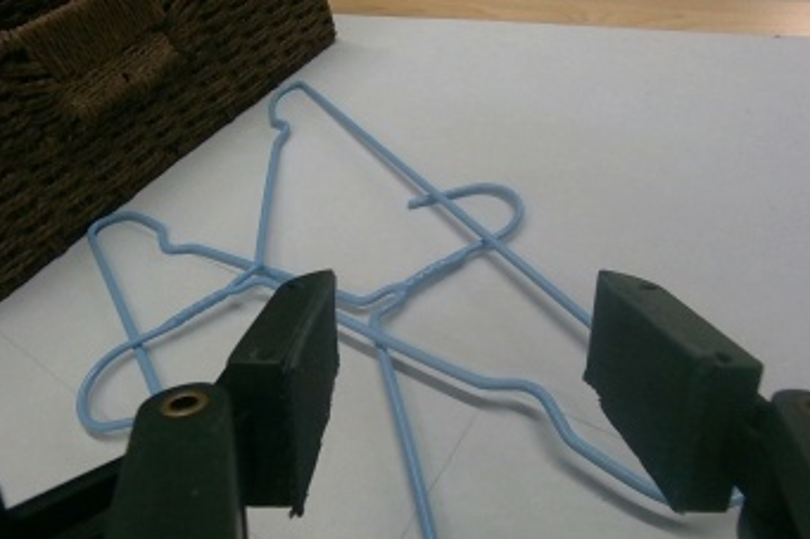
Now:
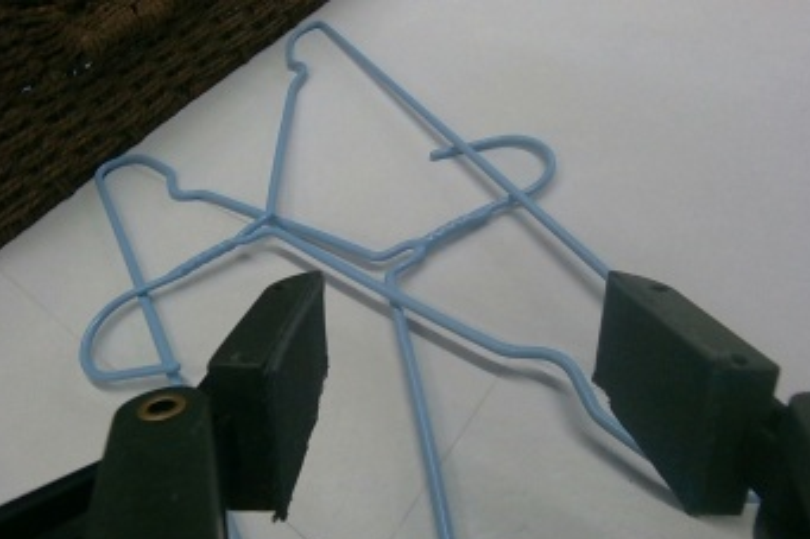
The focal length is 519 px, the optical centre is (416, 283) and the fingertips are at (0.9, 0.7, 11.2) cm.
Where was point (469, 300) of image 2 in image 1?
[448, 338]
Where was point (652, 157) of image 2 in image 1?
[610, 200]
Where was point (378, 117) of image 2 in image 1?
[358, 170]
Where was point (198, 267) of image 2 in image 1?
[191, 317]
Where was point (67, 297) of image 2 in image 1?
[62, 352]
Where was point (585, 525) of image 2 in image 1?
out of view
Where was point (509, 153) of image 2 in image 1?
[481, 200]
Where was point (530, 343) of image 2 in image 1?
[508, 375]
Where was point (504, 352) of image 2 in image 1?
[484, 385]
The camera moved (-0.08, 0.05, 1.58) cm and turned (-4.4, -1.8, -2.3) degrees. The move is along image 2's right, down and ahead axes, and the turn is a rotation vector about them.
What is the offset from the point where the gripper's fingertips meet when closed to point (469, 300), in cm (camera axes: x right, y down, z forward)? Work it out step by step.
Match in image 1: (448, 338)
Lens distortion: small
Corrected for the turn = (448, 338) rotated by (4.4, 1.8, 2.3) degrees = (463, 300)
Disparity in x = 463 − 469 = -6 px, too small to triangulate
Depth by eye ≈ 20.7 cm
Right of the camera = (x − centre x) × depth / focal length = (469 − 416) × 20.7 / 519 = 2.1 cm
Down from the camera = (y − centre y) × depth / focal length = (300 − 283) × 20.7 / 519 = 0.7 cm
From the fingertips = (right, down, depth) − fingertips = (2.1, 0.7, 20.7) − (0.9, 0.7, 11.2) = (1.2, 0.0, 9.5) cm
Is that point where the fingertips would close? no
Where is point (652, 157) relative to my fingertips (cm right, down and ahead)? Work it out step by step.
Match in image 1: (610, 200)
Lens distortion: small
Corrected for the turn = (610, 200) rotated by (4.4, 1.8, 2.3) degrees = (636, 166)
Disparity in x = 636 − 652 = -16 px
Pixels from centre = 636 − 416 = 220 px
Depth = (focal length × move right − pixels from centre × move ahead) / disparity = (519 × (-0.08) − 220 × 1.58) / (-16) = (-41.52 − 347.6) / (-16) = -389.12 / (-16) = 24.3 cm
Right of the camera = (x − centre x) × depth / focal length = (652 − 416) × 24.3 / 519 = 11.0 cm
Down from the camera = (y − centre y) × depth / focal length = (157 − 283) × 24.3 / 519 = -5.9 cm
From the fingertips = (right, down, depth) − fingertips = (11.0, -5.9, 24.3) − (0.9, 0.7, 11.2) = (10.1, -6.6, 13.1) cm
Is that point where the fingertips would close? no
